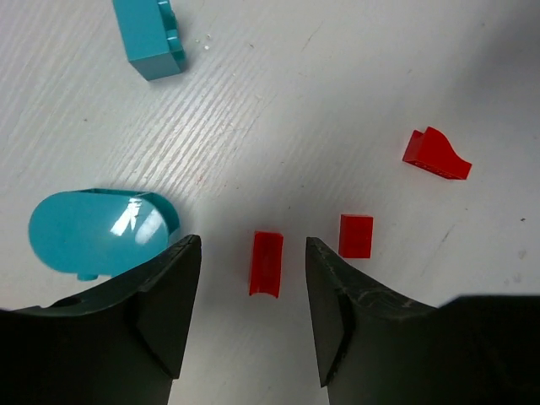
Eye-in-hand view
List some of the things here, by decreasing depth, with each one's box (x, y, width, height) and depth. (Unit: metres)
- red toy block: [338, 214, 36, 44]; 0.187 m
- red toy block: [249, 231, 35, 67]; 0.180 m
- red toy block: [402, 127, 70, 53]; 0.178 m
- teal rounded block: [29, 189, 151, 91]; 0.151 m
- teal toy brick: [112, 0, 74, 80]; 0.145 m

